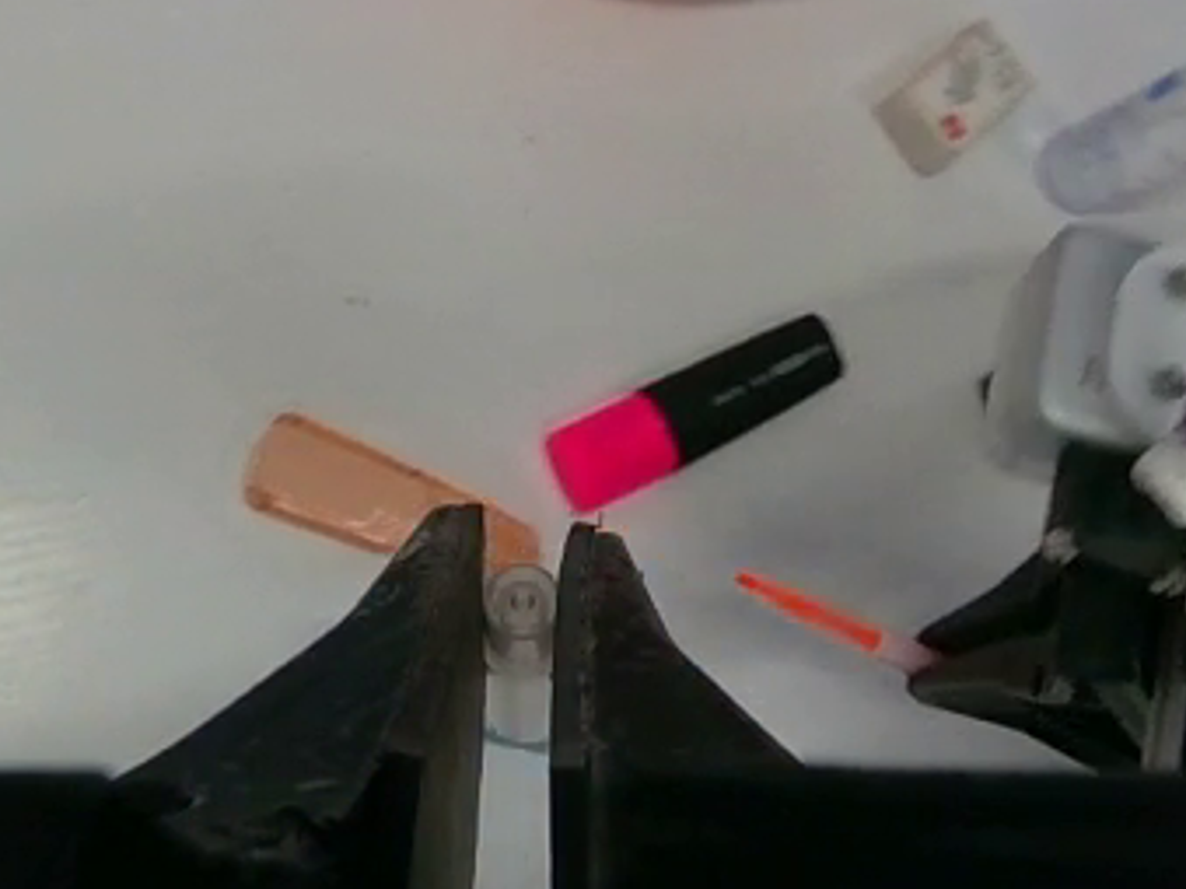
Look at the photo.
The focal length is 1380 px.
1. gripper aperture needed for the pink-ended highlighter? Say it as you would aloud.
Three centimetres
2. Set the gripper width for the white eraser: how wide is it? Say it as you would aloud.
Three centimetres
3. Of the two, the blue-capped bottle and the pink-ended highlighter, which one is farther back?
The blue-capped bottle
